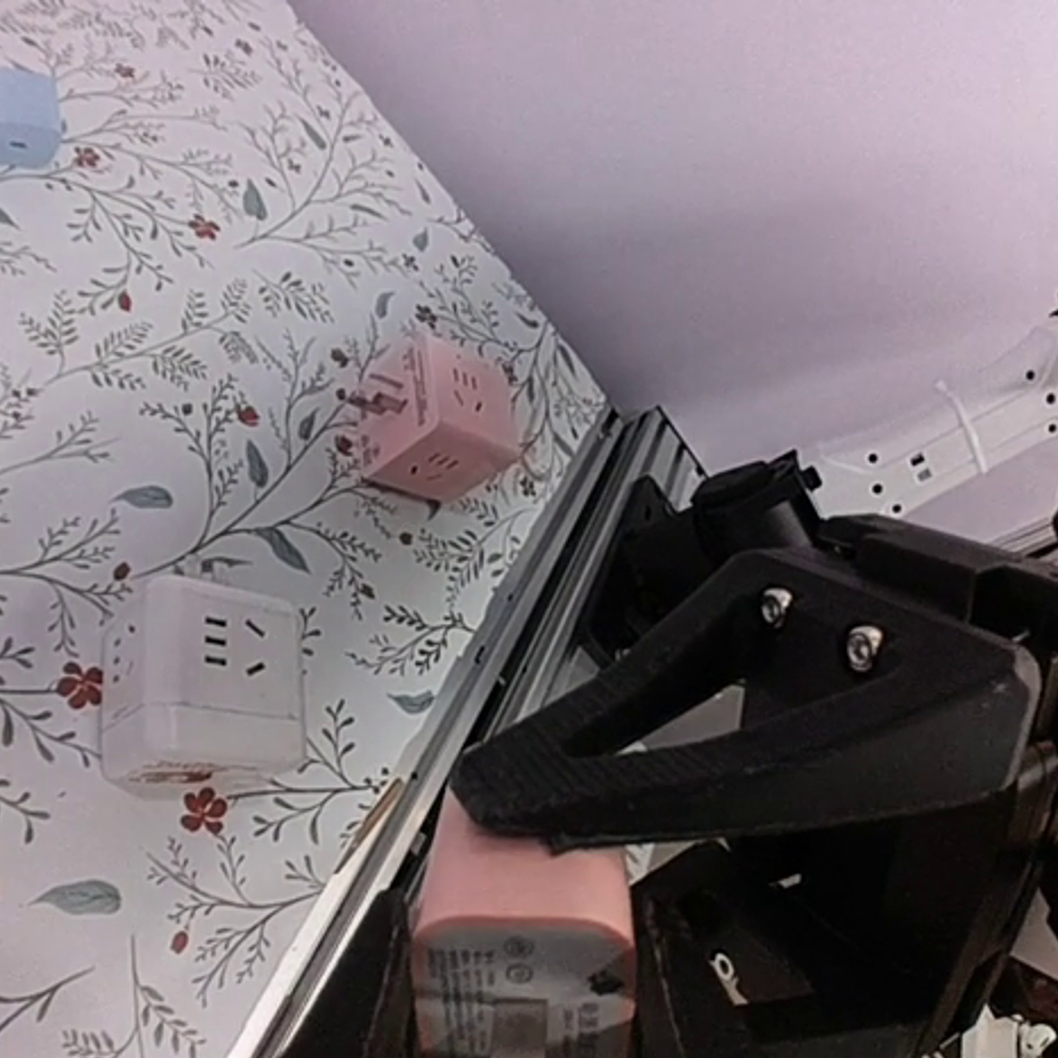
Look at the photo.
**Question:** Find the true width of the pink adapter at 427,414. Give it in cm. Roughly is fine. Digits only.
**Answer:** 8

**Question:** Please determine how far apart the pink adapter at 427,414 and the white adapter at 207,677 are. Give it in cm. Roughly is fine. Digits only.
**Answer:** 18

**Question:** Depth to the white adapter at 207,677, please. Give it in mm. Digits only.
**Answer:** 217

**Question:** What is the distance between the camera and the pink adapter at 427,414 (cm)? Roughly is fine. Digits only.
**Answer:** 36

